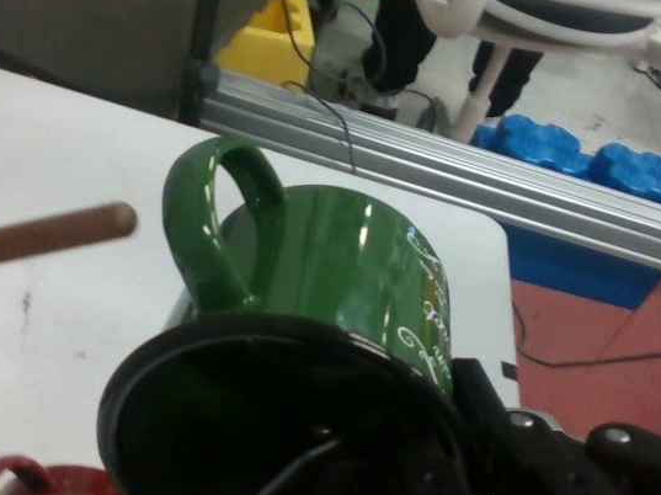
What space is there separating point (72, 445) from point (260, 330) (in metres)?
0.386

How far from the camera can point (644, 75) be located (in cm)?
307.9

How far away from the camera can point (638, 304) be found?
115.8 centimetres

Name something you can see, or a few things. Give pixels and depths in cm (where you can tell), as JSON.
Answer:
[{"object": "handle", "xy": [213, 225]}, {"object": "wooden peg", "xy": [37, 243], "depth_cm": 17.3}]

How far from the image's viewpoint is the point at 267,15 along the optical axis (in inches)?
43.48

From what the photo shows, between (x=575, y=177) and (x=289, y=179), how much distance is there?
543 millimetres

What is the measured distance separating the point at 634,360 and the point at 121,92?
0.941 meters

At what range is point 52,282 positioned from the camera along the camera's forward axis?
55.8cm

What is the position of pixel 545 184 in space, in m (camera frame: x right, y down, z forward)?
(0.278, -0.082, 0.972)

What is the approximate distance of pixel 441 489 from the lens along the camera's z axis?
0.107 metres

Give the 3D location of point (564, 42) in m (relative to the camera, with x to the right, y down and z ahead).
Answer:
(0.419, -0.368, 1.363)

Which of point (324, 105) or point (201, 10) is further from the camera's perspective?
point (324, 105)

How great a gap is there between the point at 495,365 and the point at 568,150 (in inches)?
23.10

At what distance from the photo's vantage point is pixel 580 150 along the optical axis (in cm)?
113.8

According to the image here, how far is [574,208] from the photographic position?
38.37 inches

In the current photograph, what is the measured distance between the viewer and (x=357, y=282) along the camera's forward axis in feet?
0.492

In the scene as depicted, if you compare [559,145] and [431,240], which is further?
[559,145]

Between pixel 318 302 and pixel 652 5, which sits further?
pixel 652 5
